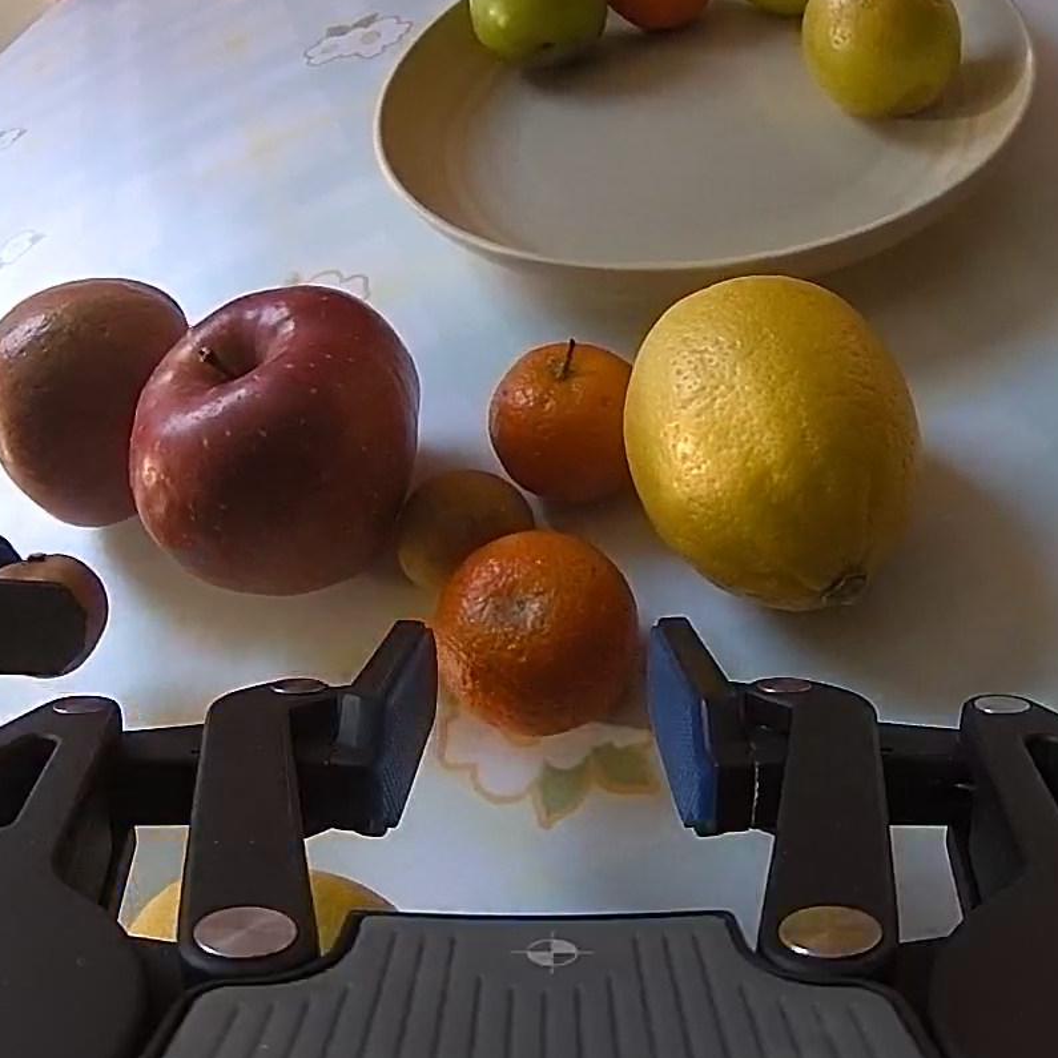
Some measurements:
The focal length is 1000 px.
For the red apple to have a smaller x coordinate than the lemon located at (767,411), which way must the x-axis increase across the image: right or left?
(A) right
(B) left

(A) right

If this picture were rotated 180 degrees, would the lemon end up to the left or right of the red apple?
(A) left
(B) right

(A) left

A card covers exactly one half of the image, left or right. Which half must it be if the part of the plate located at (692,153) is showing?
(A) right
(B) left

(B) left

